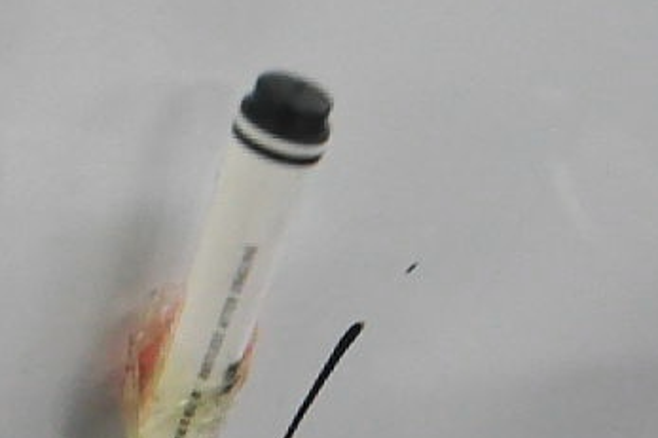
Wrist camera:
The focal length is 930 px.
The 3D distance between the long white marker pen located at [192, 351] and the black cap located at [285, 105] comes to 0.05 m.
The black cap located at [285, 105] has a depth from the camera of 0.15 m.
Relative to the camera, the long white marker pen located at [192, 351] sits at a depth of 0.17 m.
